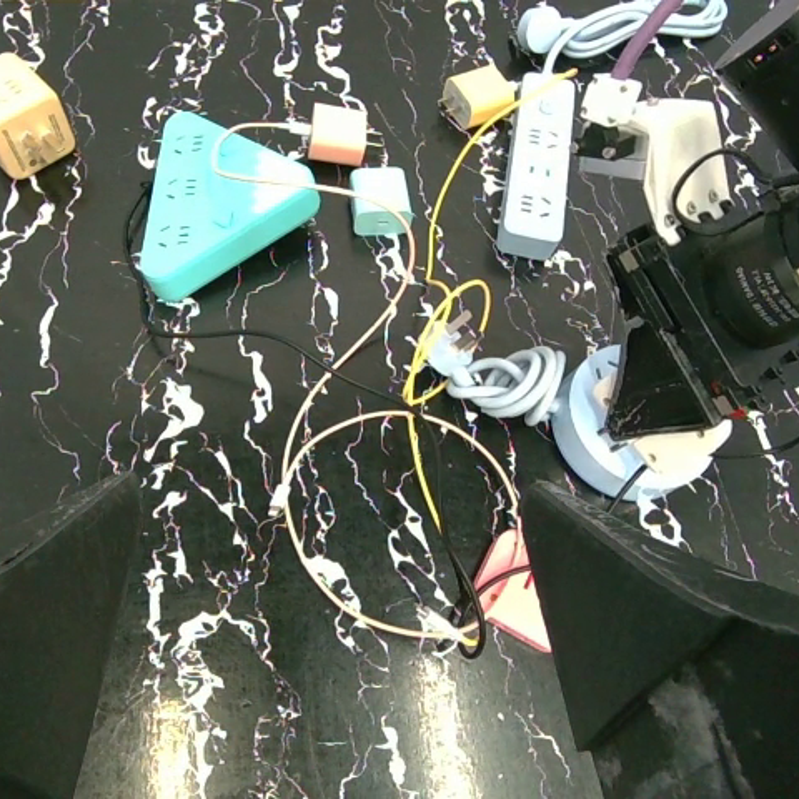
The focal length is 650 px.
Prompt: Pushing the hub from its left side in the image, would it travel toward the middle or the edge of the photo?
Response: The edge.

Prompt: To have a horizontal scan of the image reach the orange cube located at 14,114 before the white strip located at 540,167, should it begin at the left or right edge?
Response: Left.

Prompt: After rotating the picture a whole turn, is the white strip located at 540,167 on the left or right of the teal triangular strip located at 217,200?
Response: Right.

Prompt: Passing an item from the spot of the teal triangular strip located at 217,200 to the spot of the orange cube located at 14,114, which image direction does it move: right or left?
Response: Left.

